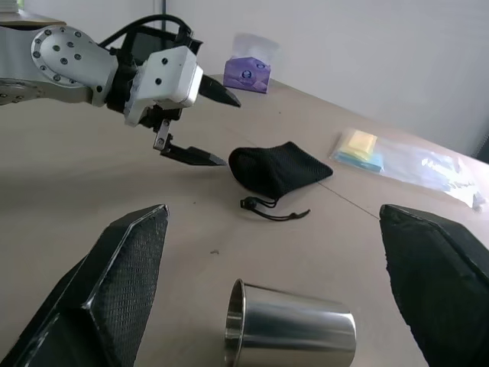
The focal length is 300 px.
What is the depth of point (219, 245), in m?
0.30
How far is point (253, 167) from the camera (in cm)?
38.8
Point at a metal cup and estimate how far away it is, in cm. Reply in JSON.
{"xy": [291, 330], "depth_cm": 18.9}
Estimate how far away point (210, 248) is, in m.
0.30
